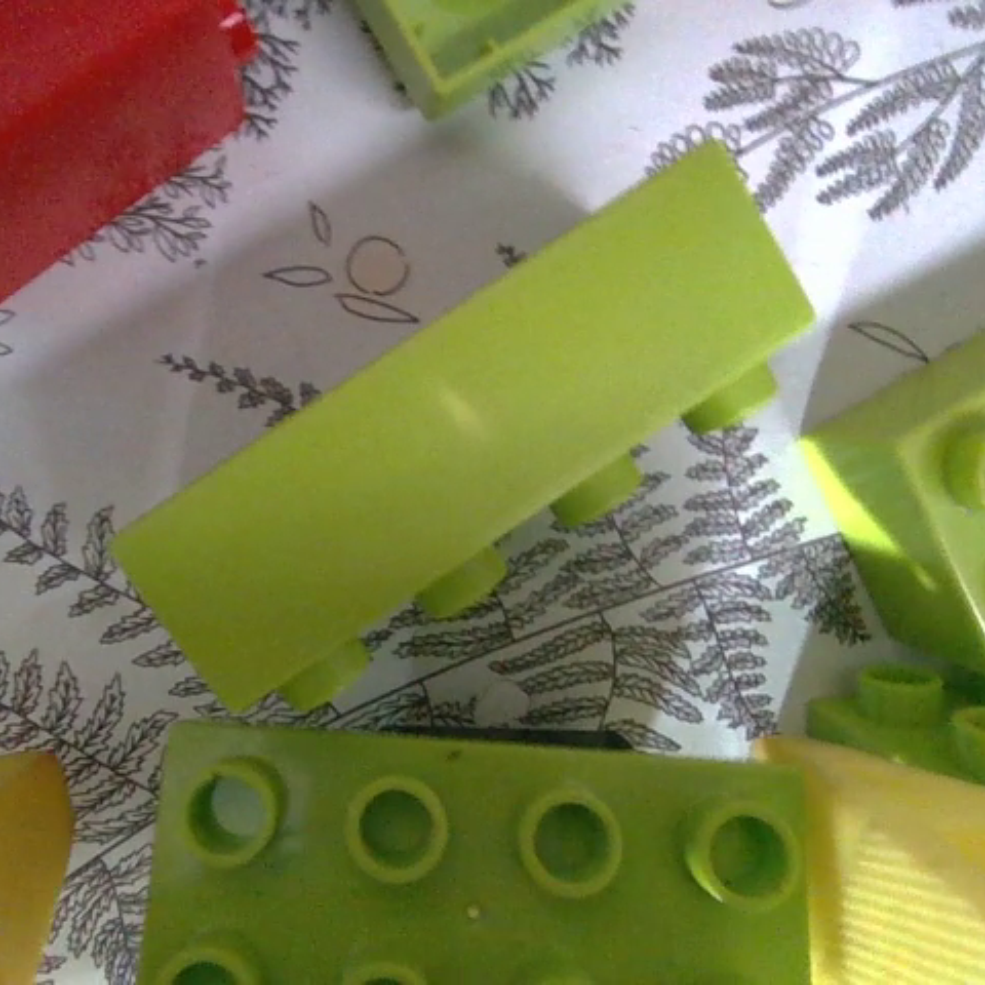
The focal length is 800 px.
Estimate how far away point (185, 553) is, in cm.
6.9
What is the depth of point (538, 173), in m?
0.10
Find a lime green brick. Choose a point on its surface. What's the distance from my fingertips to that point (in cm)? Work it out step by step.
Where the fingertips would meet: pixel (404, 786), depth ≈ 9.4 cm
Lime green brick: pixel (325, 856), depth ≈ 7.3 cm
Forward = object depth − fingertip depth = 7.3 − 9.4 = -2.1 cm
Right of the fingertips ≈ -0.8 cm
Down from the fingertips ≈ -0.1 cm
Straight-line distance = √(forward² + right² + down²) = √((-2.1)² + (-0.8)² + (-0.1)²) = 2.2 cm
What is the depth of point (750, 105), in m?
0.10
